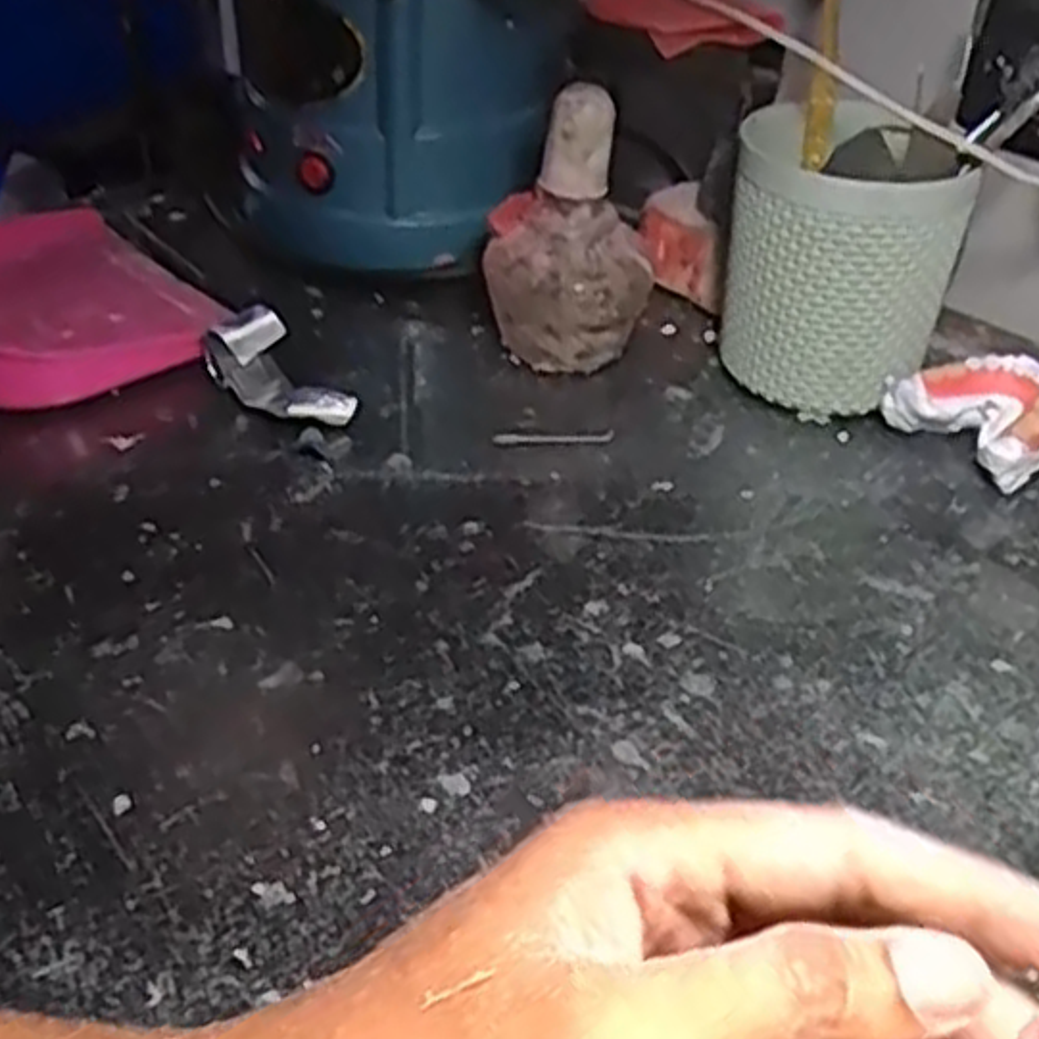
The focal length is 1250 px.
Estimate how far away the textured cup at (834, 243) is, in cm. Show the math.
Endpoints: (769, 106), (863, 415)
Physical span: about 13.7 cm
Apparent span = sqrt((863 - 769)^2 + (415 - 106)^2) = 323 px
Depth = focal length * physical span / apparent span = 1250 * 13.7 / 323 = 53.0 cm
